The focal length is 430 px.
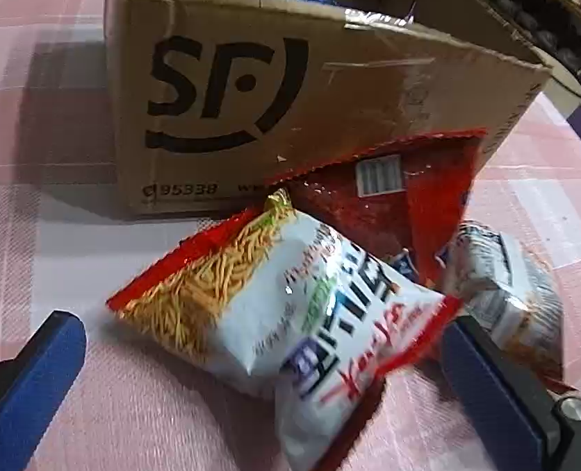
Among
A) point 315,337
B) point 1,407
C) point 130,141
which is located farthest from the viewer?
point 130,141

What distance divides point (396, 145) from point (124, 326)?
13.0 centimetres

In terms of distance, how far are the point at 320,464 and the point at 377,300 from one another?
58 millimetres

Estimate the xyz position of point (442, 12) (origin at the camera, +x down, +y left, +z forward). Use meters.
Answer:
(-0.148, -0.105, 0.253)

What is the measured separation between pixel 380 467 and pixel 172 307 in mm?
108

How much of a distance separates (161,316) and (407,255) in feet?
0.313

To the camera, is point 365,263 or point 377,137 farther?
point 377,137

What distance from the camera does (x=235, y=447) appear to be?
5.95 inches

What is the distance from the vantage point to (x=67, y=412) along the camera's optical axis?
0.451 ft

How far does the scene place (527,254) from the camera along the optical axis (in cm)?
19.9

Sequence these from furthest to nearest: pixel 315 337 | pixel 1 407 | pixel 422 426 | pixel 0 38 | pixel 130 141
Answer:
1. pixel 0 38
2. pixel 422 426
3. pixel 130 141
4. pixel 315 337
5. pixel 1 407

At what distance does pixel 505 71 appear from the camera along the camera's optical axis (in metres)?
0.175

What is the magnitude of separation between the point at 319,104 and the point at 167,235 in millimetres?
92

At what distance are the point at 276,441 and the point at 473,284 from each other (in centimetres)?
10.8

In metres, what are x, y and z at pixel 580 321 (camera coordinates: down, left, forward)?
(0.062, -0.197, 0.242)

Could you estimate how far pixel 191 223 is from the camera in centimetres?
20.4

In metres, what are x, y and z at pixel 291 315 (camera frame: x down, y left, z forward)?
(0.025, 0.000, 0.136)

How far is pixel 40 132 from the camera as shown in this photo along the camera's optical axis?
206 mm

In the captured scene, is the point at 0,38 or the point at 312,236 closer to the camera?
the point at 312,236

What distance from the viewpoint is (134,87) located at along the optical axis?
0.132m

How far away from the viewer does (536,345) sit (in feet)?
0.565

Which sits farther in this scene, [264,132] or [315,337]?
[264,132]

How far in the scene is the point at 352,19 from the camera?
13.3 centimetres
